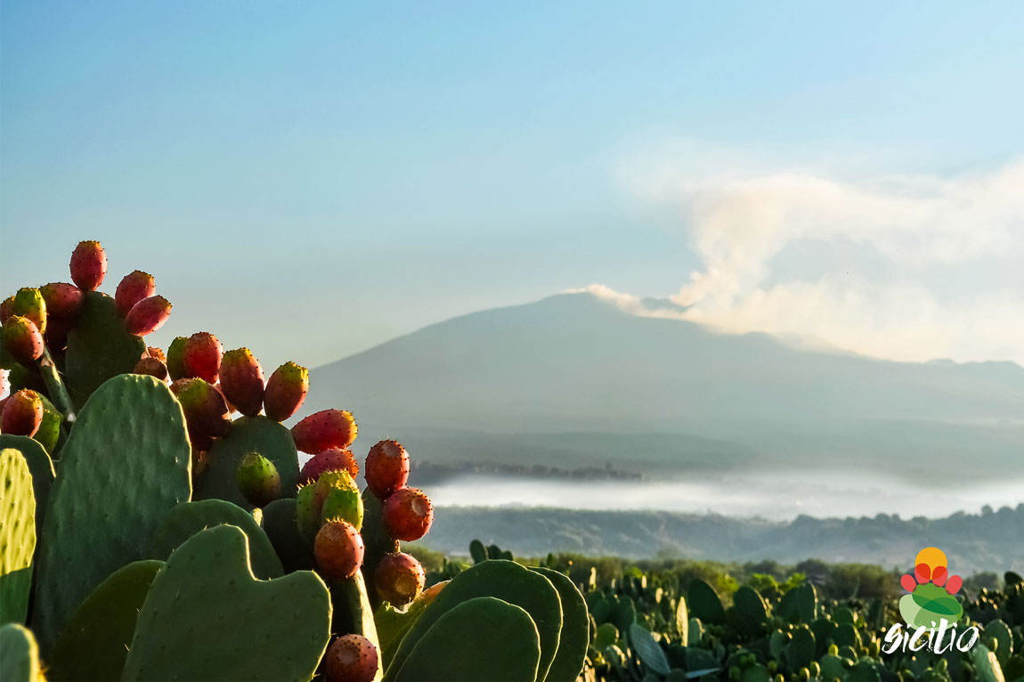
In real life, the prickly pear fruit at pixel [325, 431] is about 0.07 metres long.
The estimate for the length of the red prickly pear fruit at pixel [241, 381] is 0.08 metres.
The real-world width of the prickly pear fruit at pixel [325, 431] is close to 0.04 metres.
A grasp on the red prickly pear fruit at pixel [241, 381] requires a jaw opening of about 0.05 metres.
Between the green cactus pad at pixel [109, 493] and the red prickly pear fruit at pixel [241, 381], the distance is 0.22 metres.
